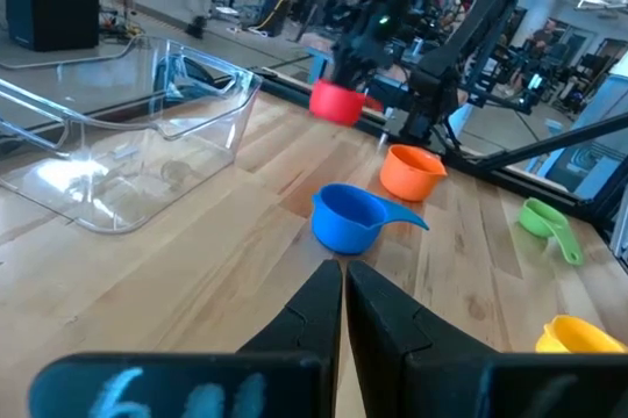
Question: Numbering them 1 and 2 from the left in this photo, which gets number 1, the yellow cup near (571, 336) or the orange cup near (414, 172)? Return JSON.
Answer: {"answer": "the orange cup"}

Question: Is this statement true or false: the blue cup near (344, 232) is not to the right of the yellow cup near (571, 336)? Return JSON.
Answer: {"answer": "true"}

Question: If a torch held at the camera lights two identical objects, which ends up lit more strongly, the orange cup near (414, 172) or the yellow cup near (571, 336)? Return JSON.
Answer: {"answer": "the yellow cup"}

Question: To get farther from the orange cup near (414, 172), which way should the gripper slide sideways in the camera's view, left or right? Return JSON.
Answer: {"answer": "left"}

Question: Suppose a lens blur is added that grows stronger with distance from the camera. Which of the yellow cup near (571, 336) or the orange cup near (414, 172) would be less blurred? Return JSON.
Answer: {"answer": "the yellow cup"}

